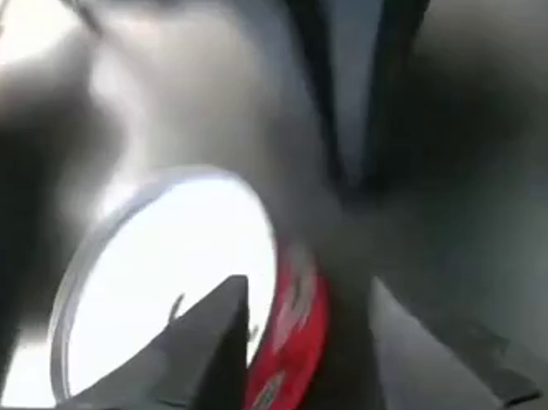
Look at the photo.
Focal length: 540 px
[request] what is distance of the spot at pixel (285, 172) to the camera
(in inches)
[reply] About 7.9 in.
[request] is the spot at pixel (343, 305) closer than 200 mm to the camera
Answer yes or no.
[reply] yes
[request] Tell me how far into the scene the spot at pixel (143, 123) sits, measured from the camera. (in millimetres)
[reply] Close to 268 mm.
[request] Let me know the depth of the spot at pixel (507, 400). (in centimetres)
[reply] The spot at pixel (507, 400) sits about 6.0 cm away.
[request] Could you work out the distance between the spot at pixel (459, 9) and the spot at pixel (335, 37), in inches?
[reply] Straight line: 2.3 in.
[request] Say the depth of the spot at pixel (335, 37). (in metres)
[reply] Estimated at 0.165 m.
